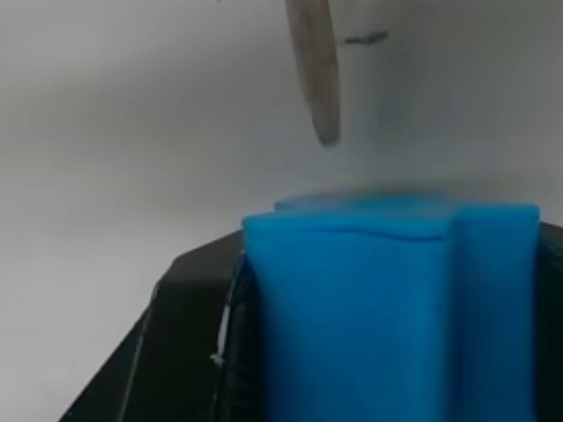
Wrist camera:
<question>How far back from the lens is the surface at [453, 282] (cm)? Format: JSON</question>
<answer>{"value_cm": 8.0}</answer>
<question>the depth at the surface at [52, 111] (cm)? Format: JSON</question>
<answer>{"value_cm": 10.8}</answer>
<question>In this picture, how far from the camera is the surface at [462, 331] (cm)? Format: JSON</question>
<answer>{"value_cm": 8.4}</answer>
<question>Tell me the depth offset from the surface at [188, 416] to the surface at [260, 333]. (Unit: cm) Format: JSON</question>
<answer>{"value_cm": 2.0}</answer>
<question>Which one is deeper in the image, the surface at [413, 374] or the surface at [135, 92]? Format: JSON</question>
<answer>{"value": "surface at [135, 92]"}</answer>
